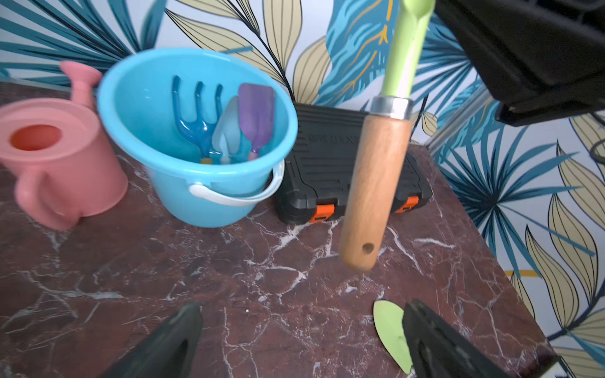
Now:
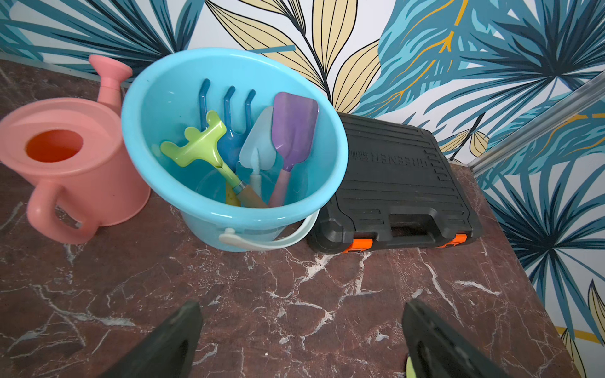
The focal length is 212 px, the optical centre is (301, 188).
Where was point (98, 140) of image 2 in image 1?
[76, 131]
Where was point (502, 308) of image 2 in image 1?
[456, 257]
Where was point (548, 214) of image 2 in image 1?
[490, 176]
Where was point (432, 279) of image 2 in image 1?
[394, 239]
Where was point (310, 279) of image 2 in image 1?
[283, 247]
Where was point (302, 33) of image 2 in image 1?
[257, 35]
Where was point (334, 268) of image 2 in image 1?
[305, 236]
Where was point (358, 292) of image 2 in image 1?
[328, 254]
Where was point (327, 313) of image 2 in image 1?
[301, 273]
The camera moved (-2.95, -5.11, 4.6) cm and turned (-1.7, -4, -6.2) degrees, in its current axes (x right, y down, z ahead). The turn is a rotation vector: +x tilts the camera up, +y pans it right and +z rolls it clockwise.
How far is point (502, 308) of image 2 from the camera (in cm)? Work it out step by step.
Same point in image 1: (456, 257)
Lens distortion: small, but non-square pixels can throw off triangulation
Depth ≈ 44.2 cm
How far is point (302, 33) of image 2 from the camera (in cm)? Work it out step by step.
Same point in image 1: (257, 35)
Lens distortion: small, but non-square pixels can throw off triangulation
Depth ≈ 38.1 cm
